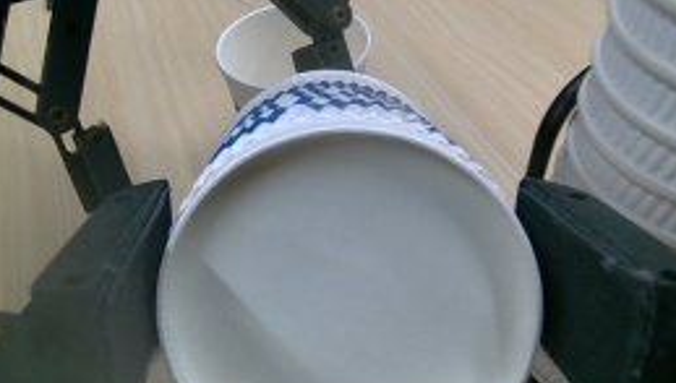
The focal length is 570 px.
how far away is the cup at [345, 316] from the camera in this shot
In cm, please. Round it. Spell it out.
Eight centimetres
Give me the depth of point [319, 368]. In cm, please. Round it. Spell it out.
Eight centimetres
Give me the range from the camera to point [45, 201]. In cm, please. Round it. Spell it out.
Thirty-four centimetres
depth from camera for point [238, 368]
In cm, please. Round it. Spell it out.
Eight centimetres
